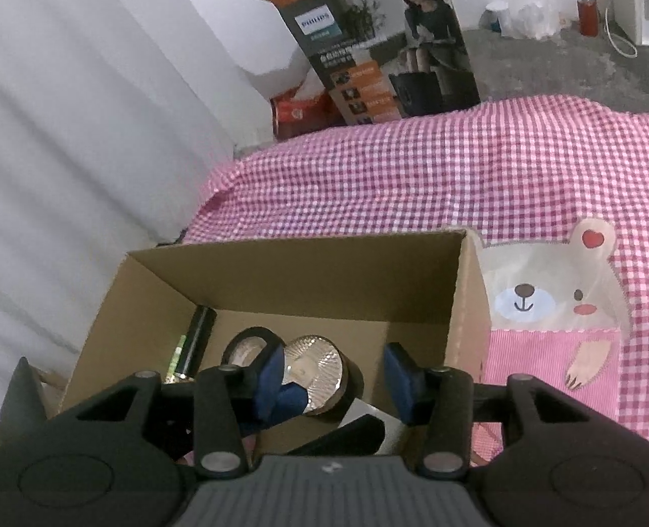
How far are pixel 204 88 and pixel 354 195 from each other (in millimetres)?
1240

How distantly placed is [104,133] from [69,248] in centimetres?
40.8

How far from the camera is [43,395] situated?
72.6 cm

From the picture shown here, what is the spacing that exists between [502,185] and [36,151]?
4.163 ft

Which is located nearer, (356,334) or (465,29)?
(356,334)

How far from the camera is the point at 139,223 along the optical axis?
50.70 inches

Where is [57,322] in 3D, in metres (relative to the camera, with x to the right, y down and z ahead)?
(-0.878, 0.191, 1.003)

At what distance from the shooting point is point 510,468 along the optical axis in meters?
0.050

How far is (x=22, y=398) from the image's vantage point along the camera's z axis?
685 millimetres

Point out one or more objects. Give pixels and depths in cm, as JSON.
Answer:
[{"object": "jar", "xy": [316, 373], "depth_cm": 25.7}, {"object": "white curtain", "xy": [48, 156], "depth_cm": 94.9}, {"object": "box", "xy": [301, 277], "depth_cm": 28.2}]

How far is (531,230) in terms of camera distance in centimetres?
27.8

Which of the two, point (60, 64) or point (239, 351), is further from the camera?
point (60, 64)

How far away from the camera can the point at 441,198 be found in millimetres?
331

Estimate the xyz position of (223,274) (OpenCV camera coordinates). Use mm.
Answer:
(-86, 9, 314)

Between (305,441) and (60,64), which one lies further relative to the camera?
(60,64)

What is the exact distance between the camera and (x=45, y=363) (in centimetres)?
97.4

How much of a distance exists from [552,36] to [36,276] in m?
2.075

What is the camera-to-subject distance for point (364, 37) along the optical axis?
874mm
